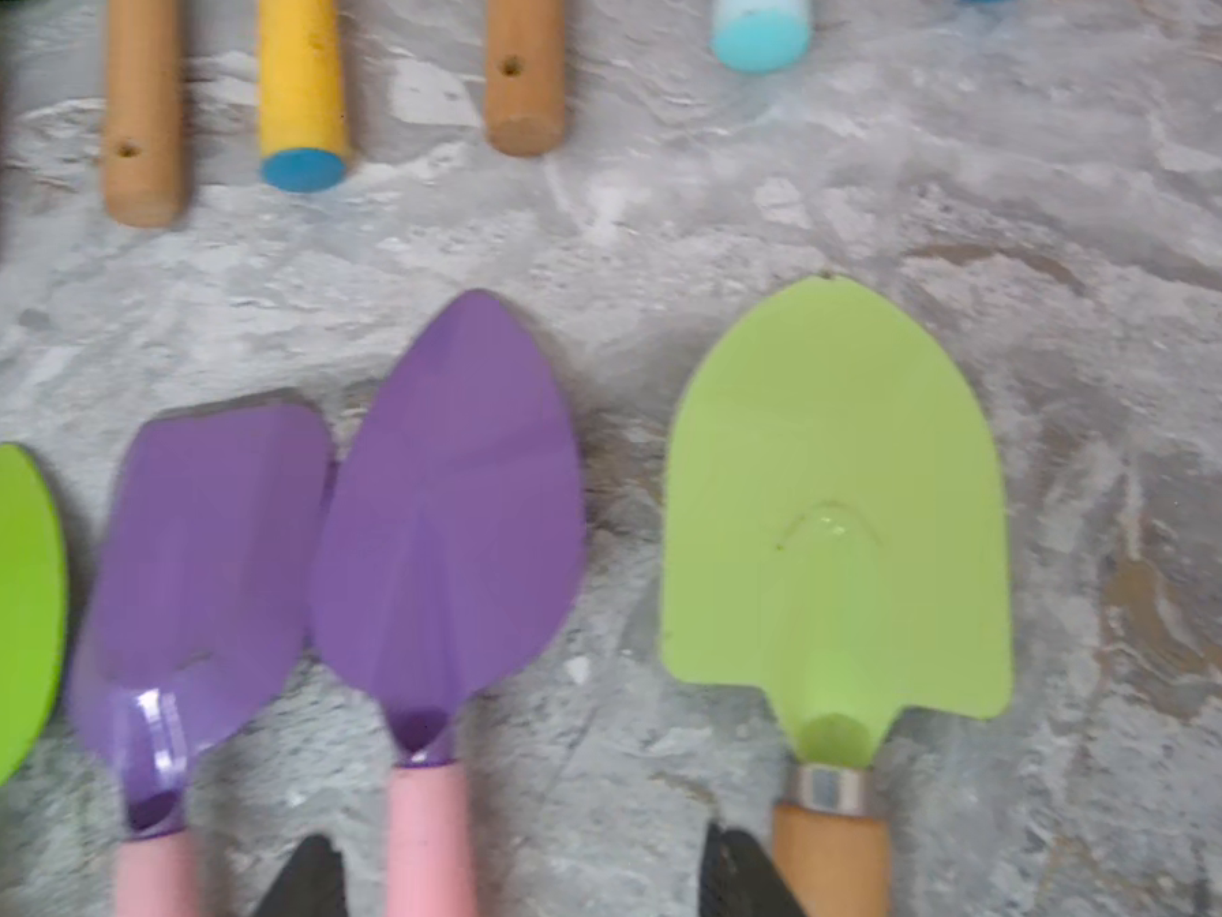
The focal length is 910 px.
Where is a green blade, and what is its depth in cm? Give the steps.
Position in the image: (836, 595)
Endpoints: (836, 280), (836, 764)
Size in the image = 764 - 280 = 484 px
Actual size ≈ 10.6 cm
Distance = focal length × actual size / size in the image = 910 × 10.6 / 484 = 19.9 cm
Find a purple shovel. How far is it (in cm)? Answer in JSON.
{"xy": [454, 527], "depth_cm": 21.4}
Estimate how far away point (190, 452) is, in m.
0.254
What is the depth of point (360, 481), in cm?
23.5
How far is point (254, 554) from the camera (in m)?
0.231
